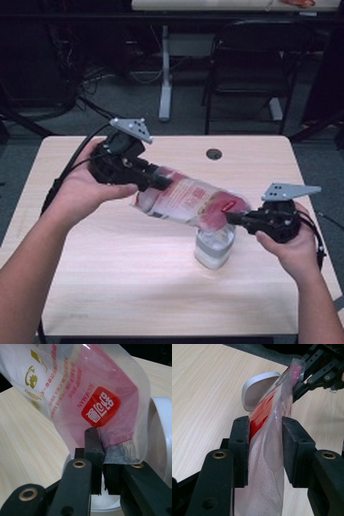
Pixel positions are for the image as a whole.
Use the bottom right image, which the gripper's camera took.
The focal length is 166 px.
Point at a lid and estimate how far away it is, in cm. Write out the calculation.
Position in the image: (256, 388)
Endpoints: (243, 404), (267, 372)
Size in pixels = √((267 - 243)² + (404 - 372)²) = 40 px
Real size ≈ 6.6 cm
Depth = focal length × real size / size in pixels = 166 × 6.6 / 40 = 27.4 cm
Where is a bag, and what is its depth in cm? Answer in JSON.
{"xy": [265, 465], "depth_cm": 9.7}
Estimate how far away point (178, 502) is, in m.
0.064
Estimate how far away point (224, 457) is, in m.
0.075
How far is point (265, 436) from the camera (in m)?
0.099
